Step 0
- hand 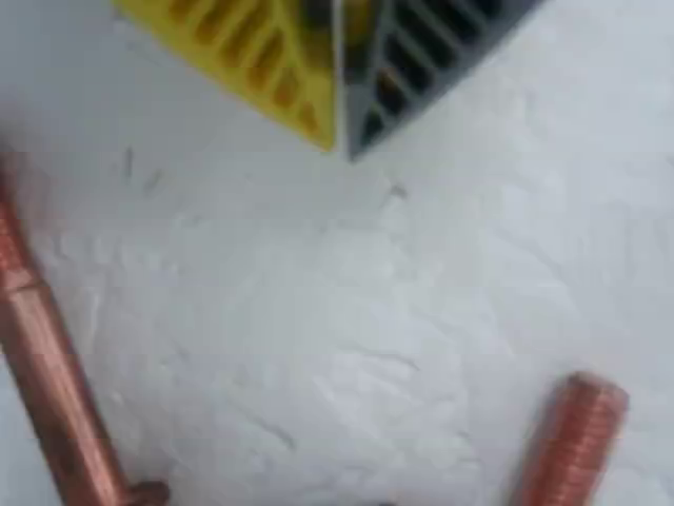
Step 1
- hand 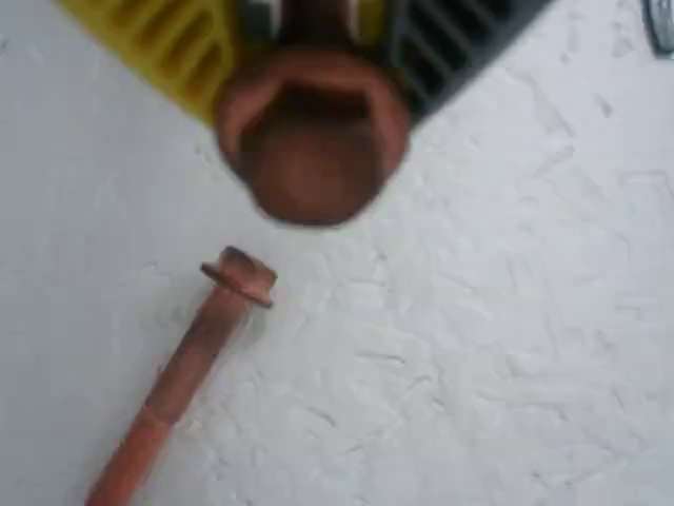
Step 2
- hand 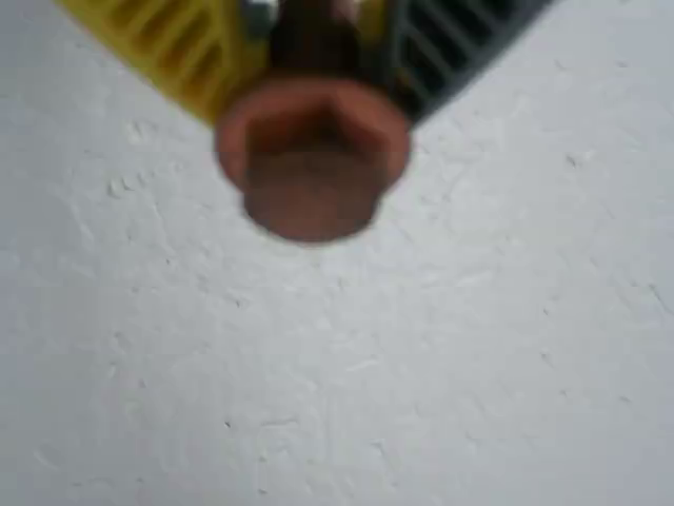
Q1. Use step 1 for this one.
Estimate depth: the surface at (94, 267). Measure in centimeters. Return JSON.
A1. {"answer_cm": 25.9}

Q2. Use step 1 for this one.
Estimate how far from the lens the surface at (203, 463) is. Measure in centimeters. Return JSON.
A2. {"answer_cm": 26.2}

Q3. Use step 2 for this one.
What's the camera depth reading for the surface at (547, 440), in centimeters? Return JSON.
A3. {"answer_cm": 28.3}

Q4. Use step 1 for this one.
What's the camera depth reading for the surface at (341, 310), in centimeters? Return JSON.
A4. {"answer_cm": 25.5}

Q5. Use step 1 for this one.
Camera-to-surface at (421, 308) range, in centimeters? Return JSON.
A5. {"answer_cm": 25.5}

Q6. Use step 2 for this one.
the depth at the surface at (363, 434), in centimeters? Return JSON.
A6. {"answer_cm": 30.8}

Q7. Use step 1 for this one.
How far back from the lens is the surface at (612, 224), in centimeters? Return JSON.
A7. {"answer_cm": 25.1}

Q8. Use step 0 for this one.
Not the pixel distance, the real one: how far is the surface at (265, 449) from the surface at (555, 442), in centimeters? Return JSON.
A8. {"answer_cm": 8.9}

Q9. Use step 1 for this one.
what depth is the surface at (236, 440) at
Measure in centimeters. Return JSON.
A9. {"answer_cm": 26.1}

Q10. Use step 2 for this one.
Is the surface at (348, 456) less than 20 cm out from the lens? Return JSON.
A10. {"answer": false}

